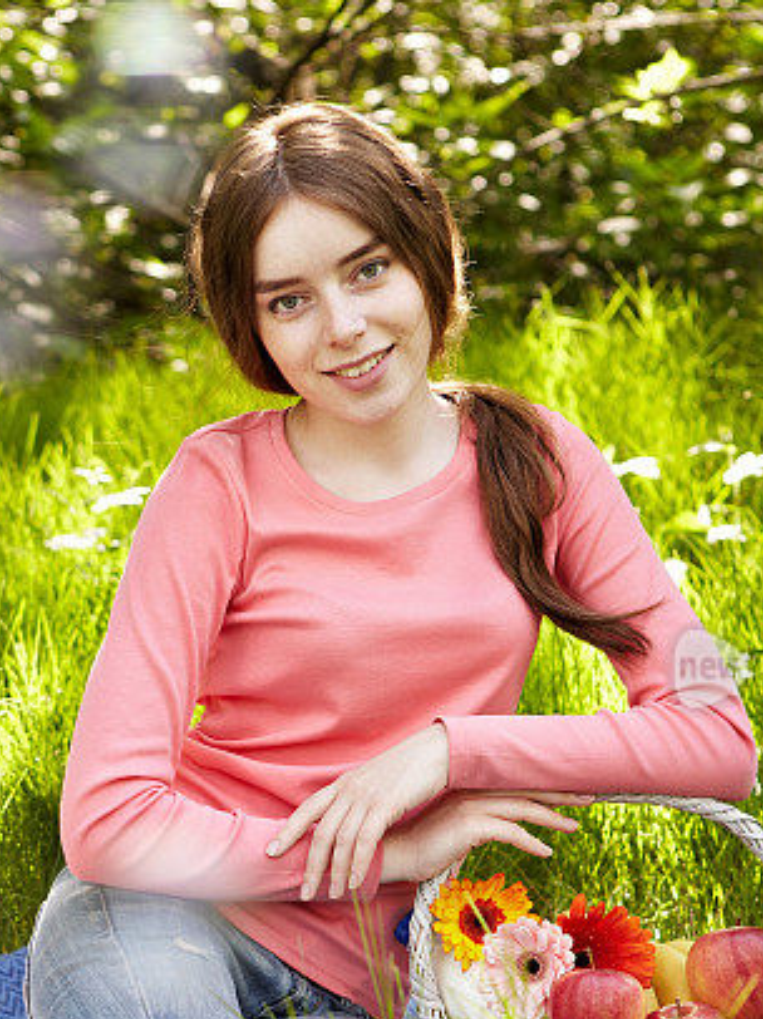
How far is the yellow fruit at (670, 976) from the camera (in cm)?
214.6
